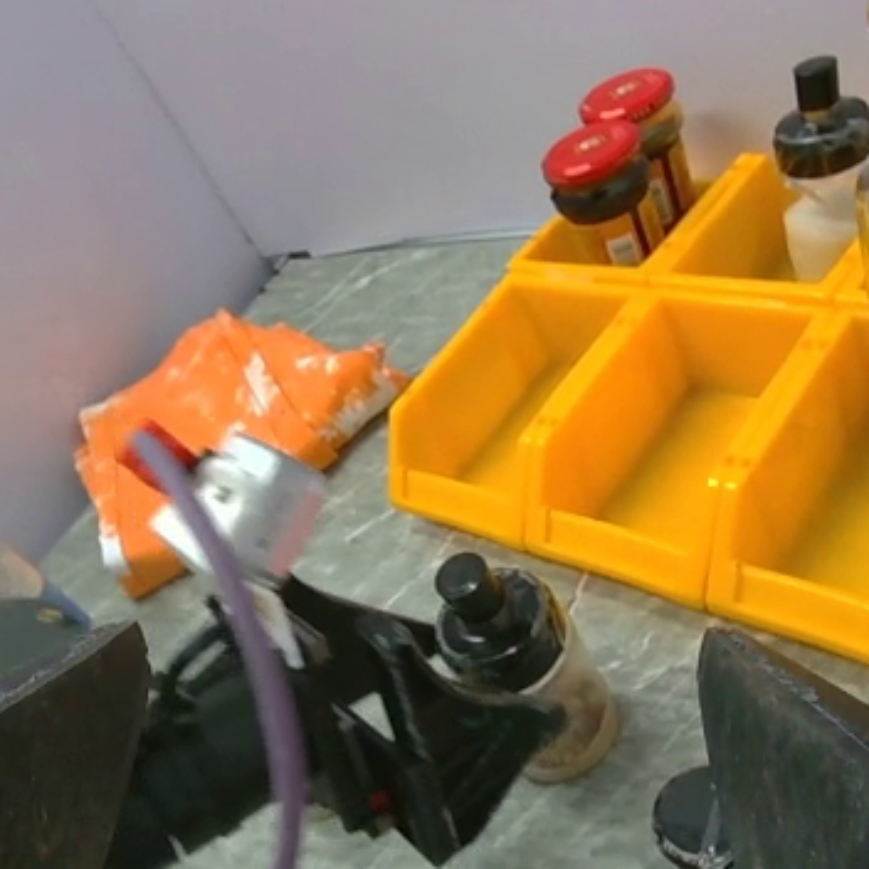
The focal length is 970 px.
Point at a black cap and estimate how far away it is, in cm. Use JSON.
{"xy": [467, 586], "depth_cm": 42.0}
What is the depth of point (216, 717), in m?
0.34
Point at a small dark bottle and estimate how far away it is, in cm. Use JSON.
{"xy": [507, 635], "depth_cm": 42.5}
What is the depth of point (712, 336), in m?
0.59
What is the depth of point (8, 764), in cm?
10.5
